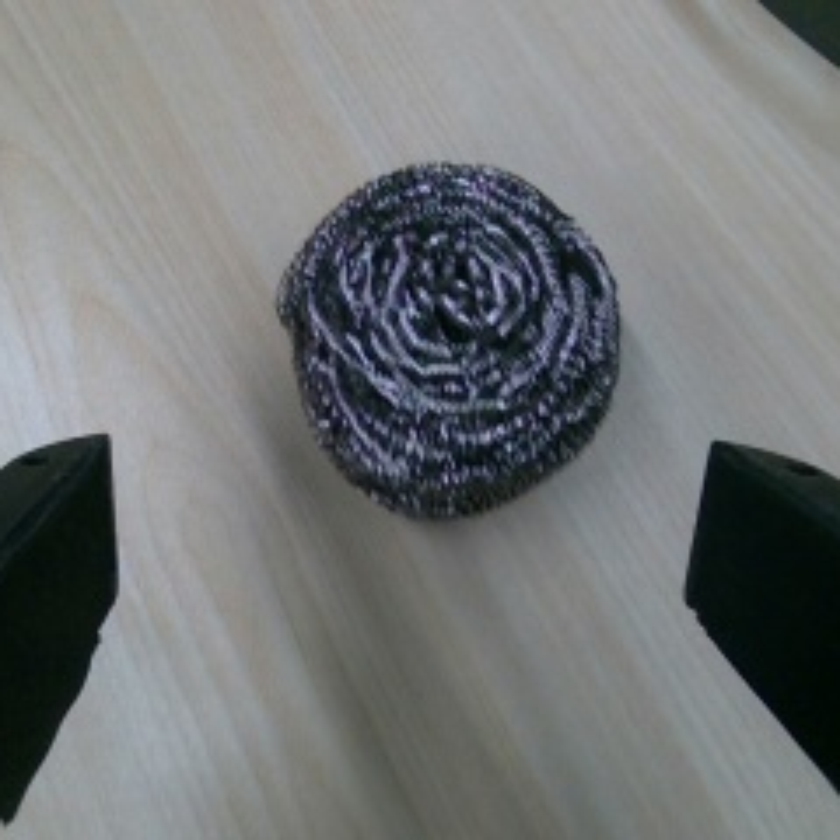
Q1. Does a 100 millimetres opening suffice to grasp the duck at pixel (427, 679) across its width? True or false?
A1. not in this picture

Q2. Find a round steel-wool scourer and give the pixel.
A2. (449, 337)

